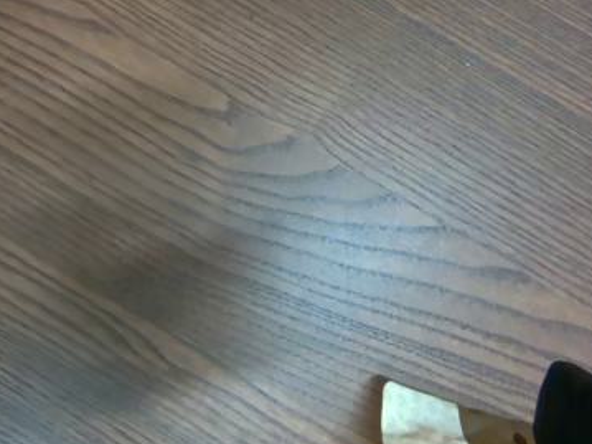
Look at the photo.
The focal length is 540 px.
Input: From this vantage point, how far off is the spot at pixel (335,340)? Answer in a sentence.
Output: The spot at pixel (335,340) lies at roughly 11.5 in from the camera.
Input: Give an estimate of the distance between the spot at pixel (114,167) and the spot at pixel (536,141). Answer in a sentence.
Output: The spot at pixel (536,141) lies at a distance from the spot at pixel (114,167) of about 9.1 in.
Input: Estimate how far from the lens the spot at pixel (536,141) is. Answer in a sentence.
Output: The z-distance from the camera to the spot at pixel (536,141) is 12.3 in.
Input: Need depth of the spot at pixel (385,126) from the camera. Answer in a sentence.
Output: From the viewpoint of this photo, the spot at pixel (385,126) is 11.7 in away.
